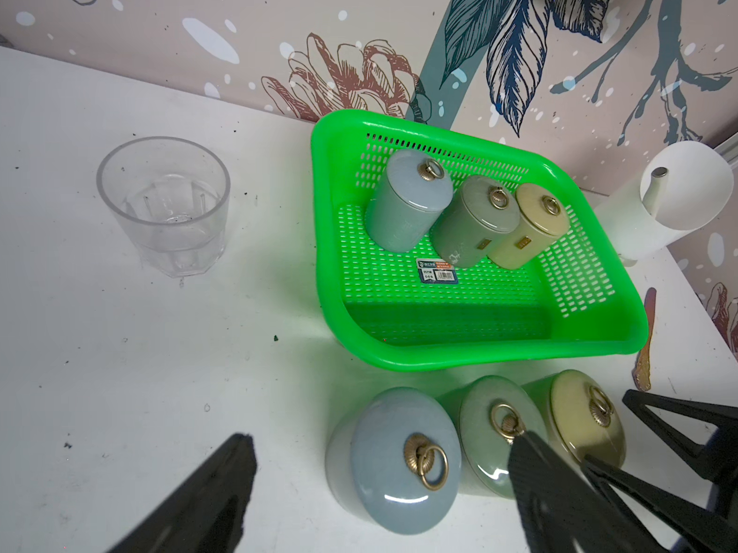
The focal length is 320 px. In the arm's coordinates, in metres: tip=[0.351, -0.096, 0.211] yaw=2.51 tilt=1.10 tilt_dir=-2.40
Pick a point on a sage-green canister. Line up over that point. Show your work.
Sage-green canister: at (481, 217)
Going straight down, the gripper lands at: (294, 474)
Error right in the picture ≈ 0.147 m
Error up in the picture ≈ 0.216 m
Picture right, in the arm's axes = (cos(yaw), sin(yaw)) = (cos(2.51), sin(2.51)) = (-0.807, 0.590)
Picture up, in the arm's axes = (-sin(yaw), cos(yaw)) = (-0.590, -0.807)
Move = error right * picture right + error up * picture up = 0.147 * (-0.807, 0.590) + 0.216 * (-0.590, -0.807) = (-0.246, -0.088) m
Target = tip + move = (0.351, -0.096) + (-0.246, -0.088) = (0.105, -0.184) m
Distance to move = sqrt((-0.246)^2 + (-0.088)^2) = 0.261 m
Already lined up (within 0.02 m)? 0.261 >= 0.02, so no
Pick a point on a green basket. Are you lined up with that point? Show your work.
Green basket: at (559, 308)
Going straight down, the gripper lands at: (294, 474)
Error right in the picture ≈ 0.310 m
Error up in the picture ≈ 0.178 m
Picture right, in the arm's axes = (cos(yaw), sin(yaw)) = (cos(2.51), sin(2.51)) = (-0.807, 0.590)
Picture up, in the arm's axes = (-sin(yaw), cos(yaw)) = (-0.590, -0.807)
Move = error right * picture right + error up * picture up = 0.310 * (-0.807, 0.590) + 0.178 * (-0.590, -0.807) = (-0.355, 0.039) m
Target = tip + move = (0.351, -0.096) + (-0.355, 0.039) = (-0.004, -0.057) m
Distance to move = sqrt((-0.355)^2 + 0.039^2) = 0.357 m
Lined up (within 0.02 m)? 0.357 >= 0.02, so no
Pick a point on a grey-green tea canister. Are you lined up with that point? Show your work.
Grey-green tea canister: at (412, 193)
Going straight down, the gripper lands at: (294, 474)
Error right in the picture ≈ 0.066 m
Error up in the picture ≈ 0.217 m
Picture right, in the arm's axes = (cos(yaw), sin(yaw)) = (cos(2.51), sin(2.51)) = (-0.807, 0.590)
Picture up, in the arm's axes = (-sin(yaw), cos(yaw)) = (-0.590, -0.807)
Move = error right * picture right + error up * picture up = 0.066 * (-0.807, 0.590) + 0.217 * (-0.590, -0.807) = (-0.181, -0.136) m
Target = tip + move = (0.351, -0.096) + (-0.181, -0.136) = (0.170, -0.232) m
Distance to move = sqrt((-0.181)^2 + (-0.136)^2) = 0.226 m
Lined up (within 0.02 m)? 0.226 >= 0.02, so no
